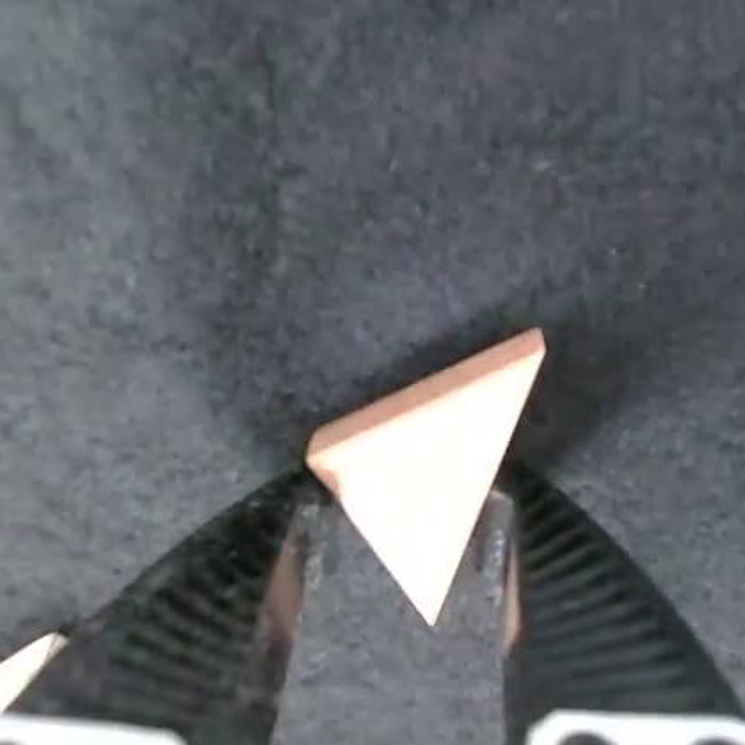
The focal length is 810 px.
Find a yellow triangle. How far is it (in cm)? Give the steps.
Location: (408, 463)
Opposite edges: (341, 417), (490, 479)
Apparent size = √((490 − 341)² + (479 − 417)²) = 161 px
Real size ≈ 2.2 cm
Distance = focal length × real size / apparent size = 810 × 2.2 / 161 = 11.1 cm
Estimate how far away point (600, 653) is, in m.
0.089
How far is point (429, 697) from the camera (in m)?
0.149
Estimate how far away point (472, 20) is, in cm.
8.5
